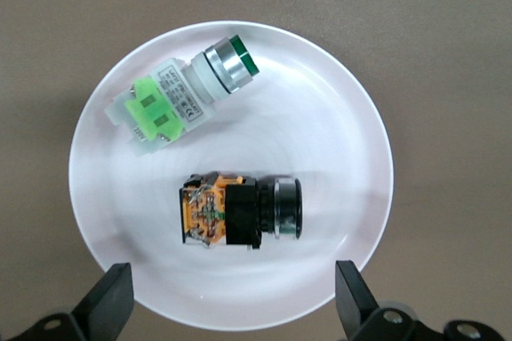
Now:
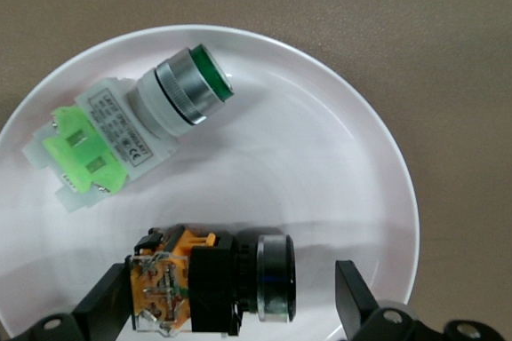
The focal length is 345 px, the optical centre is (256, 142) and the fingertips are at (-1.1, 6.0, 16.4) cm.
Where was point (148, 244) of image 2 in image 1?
[193, 182]
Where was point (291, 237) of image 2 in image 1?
[299, 180]
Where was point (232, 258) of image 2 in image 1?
[256, 193]
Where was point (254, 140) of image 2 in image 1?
[273, 108]
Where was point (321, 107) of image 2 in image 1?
[323, 83]
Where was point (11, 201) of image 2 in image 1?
[91, 150]
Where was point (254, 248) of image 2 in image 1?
[272, 187]
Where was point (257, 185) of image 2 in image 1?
[273, 142]
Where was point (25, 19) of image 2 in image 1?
[102, 14]
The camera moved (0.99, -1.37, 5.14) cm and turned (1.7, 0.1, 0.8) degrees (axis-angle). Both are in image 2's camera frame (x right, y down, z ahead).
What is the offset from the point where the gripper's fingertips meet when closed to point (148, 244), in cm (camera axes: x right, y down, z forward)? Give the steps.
In image 1: (193, 182)
Lens distortion: small
With the camera's turn undone = (193, 182) rotated by (-1.7, -0.1, -0.8) degrees = (193, 193)
Disparity in y = 193 - 244 = -51 px
Pixels from centre = 193 - 142 = 51 px
Depth = (focal length * move down - pixels from centre * move ahead) / disparity = (345 * (-1.37) - 51 * 5.14) / (-51) = (-472.65 - 262.14) / (-51) = -734.79 / (-51) = 14.4 cm
Right of the camera = (x - centre x) * depth / focal length = (148 - 256) * 14.4 / 345 = -4.5 cm
Down from the camera = (y - centre y) * depth / focal length = (244 - 142) * 14.4 / 345 = 4.3 cm
Offset = (right, down, depth) - fingertips = (-4.5, 4.3, 14.4) - (-1.1, 6.0, 16.4) = (-3.4, -1.7, -2.0) cm
Between the fingers? no
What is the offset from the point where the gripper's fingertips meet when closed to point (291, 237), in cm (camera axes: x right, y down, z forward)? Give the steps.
In image 1: (299, 180)
Lens distortion: small
With the camera's turn undone = (299, 180) rotated by (-1.7, -0.1, -0.8) degrees = (299, 190)
Disparity in y = 190 - 237 = -47 px
Pixels from centre = 190 - 142 = 48 px
Depth = (focal length * move down - pixels from centre * move ahead) / disparity = (345 * (-1.37) - 48 * 5.14) / (-47) = (-472.65 - 246.72) / (-47) = -719.37 / (-47) = 15.3 cm
Right of the camera = (x - centre x) * depth / focal length = (291 - 256) * 15.3 / 345 = 1.6 cm
Down from the camera = (y - centre y) * depth / focal length = (237 - 142) * 15.3 / 345 = 4.2 cm
Offset = (right, down, depth) - fingertips = (1.6, 4.2, 15.3) - (-1.1, 6.0, 16.4) = (2.7, -1.8, -1.1) cm
Between the fingers? no
